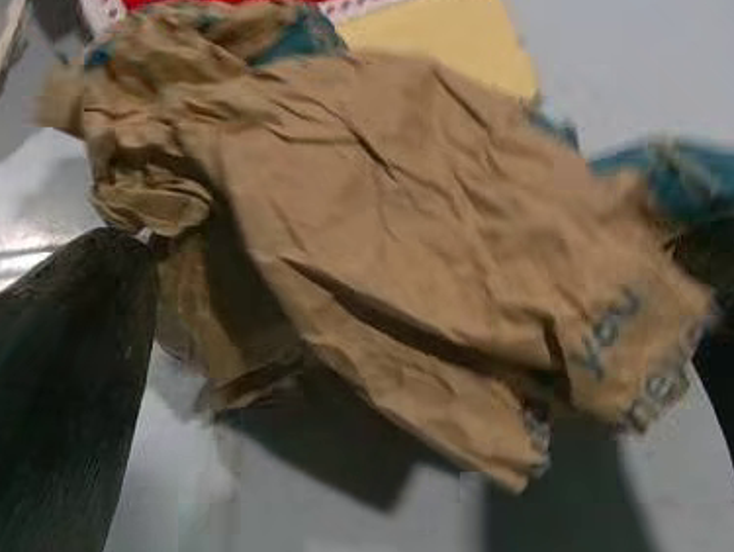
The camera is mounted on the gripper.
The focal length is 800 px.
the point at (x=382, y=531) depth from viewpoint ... 12.3 centimeters
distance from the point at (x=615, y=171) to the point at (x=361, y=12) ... 8.6 centimeters
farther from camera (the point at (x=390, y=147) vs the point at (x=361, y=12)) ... the point at (x=361, y=12)
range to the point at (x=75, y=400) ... 7.5 centimeters
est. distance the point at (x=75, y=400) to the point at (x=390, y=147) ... 4.6 centimeters
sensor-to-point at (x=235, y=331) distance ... 10.7 centimeters
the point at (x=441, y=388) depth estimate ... 9.3 centimeters
